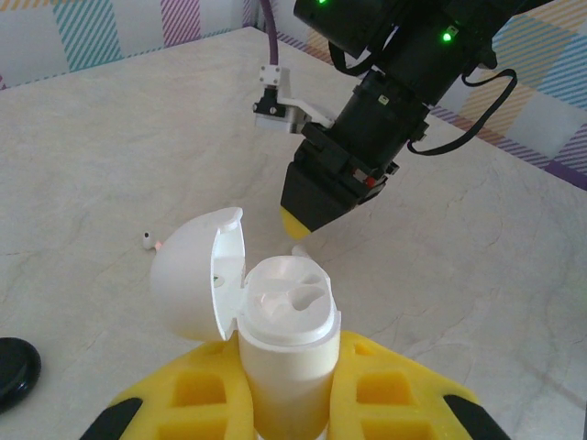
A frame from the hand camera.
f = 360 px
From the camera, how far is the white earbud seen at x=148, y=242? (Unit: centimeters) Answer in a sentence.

The white earbud seen at x=148, y=242 has a depth from the camera of 32.6 cm.

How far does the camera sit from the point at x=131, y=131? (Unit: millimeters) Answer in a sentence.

Seen from the camera, the point at x=131, y=131 lies at a depth of 442 mm.

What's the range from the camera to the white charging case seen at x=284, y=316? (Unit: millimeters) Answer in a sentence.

Relative to the camera, the white charging case seen at x=284, y=316 sits at a depth of 70 mm.

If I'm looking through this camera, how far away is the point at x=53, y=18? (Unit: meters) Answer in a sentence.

Relative to the camera, the point at x=53, y=18 sits at a depth of 0.478 m.

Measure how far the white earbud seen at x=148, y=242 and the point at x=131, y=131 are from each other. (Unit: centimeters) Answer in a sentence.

The point at x=131, y=131 lies at a distance from the white earbud seen at x=148, y=242 of about 18.6 cm.

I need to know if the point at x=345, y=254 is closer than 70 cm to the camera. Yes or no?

yes

